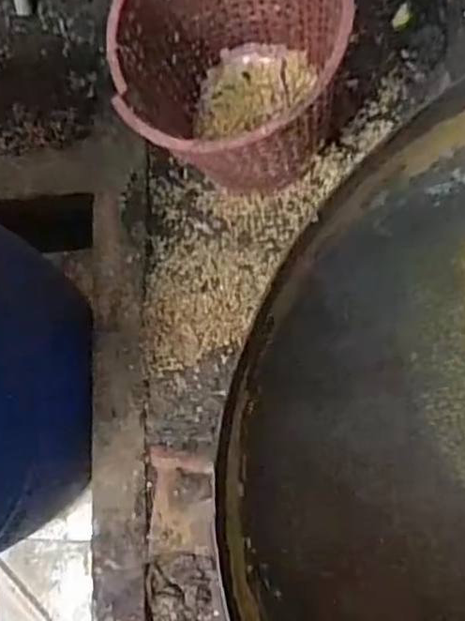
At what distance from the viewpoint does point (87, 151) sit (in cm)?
109.9

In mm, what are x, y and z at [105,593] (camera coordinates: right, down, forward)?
(-201, 448, 981)

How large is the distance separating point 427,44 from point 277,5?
24.9cm

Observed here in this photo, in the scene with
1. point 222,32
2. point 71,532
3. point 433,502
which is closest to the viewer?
point 433,502

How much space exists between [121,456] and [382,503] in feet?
1.39

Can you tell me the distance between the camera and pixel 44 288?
1.03 m

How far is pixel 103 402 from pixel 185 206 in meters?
0.33

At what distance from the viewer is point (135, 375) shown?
1.03 m

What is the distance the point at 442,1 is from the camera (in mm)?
1072

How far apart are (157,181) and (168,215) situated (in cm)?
5.7

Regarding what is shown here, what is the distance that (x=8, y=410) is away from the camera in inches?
36.06

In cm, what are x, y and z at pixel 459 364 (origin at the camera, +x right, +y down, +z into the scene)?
(26.2, 6.7, 77.1)

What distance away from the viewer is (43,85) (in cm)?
113.1

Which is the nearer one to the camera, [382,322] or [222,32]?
[382,322]

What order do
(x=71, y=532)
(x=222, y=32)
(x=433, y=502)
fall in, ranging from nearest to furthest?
(x=433, y=502) < (x=222, y=32) < (x=71, y=532)

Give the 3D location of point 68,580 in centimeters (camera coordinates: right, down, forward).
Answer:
(-30.8, 50.8, 116.7)

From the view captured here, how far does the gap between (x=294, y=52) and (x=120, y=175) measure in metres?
0.32

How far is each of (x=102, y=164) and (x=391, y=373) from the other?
58.8 cm

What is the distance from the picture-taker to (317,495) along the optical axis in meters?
0.77

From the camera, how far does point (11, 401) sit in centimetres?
92.0

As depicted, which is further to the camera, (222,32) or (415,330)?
(222,32)

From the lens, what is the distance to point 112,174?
108.3 cm
